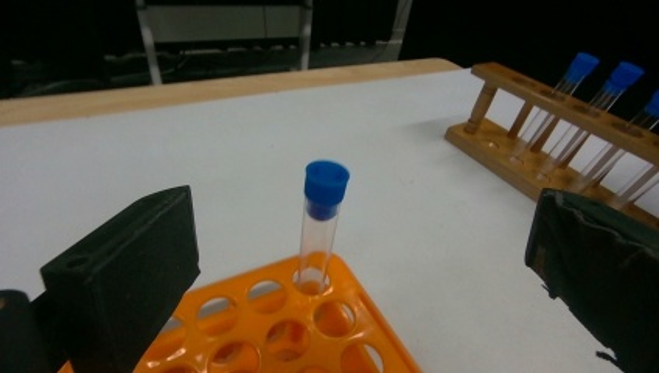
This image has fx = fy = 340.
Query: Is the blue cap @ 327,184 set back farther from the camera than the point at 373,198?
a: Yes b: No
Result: b: No
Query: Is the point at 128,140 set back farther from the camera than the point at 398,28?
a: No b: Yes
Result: a: No
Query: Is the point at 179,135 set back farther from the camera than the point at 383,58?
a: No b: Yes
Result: a: No
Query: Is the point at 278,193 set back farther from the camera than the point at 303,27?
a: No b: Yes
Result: a: No
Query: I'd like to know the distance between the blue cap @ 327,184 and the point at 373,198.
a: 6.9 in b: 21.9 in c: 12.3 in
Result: a: 6.9 in
